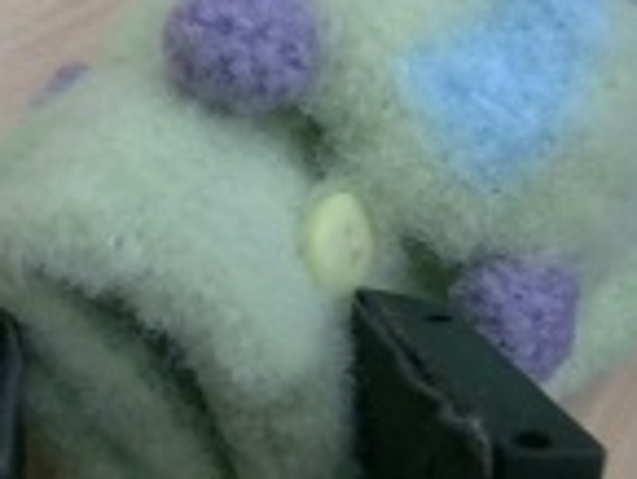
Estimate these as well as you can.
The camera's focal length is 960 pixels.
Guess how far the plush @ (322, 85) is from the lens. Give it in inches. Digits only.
4.5
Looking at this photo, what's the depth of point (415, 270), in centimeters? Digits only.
10.5
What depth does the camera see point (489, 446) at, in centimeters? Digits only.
7.2
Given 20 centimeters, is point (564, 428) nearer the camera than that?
yes
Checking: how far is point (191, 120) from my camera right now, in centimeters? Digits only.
9.8
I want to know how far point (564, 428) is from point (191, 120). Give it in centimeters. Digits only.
4.7
